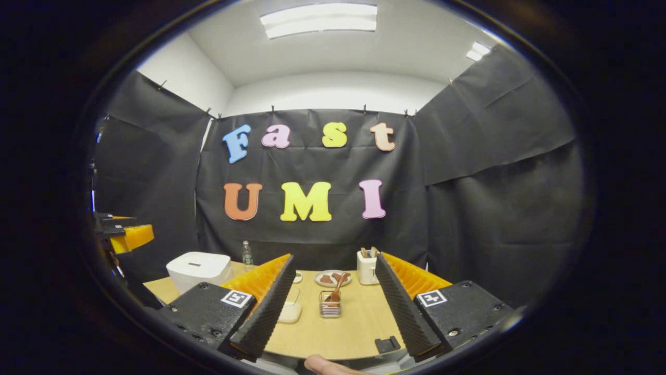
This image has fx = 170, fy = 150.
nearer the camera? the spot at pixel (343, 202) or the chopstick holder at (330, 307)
chopstick holder at (330, 307)
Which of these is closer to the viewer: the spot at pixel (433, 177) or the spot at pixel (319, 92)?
spot at pixel (433, 177)
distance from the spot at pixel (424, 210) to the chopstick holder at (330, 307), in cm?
100.6
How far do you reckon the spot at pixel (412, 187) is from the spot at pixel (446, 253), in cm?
60.5
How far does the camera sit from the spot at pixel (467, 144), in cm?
70.9
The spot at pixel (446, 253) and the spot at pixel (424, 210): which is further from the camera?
spot at pixel (424, 210)
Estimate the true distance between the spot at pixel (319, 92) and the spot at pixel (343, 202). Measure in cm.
150.6
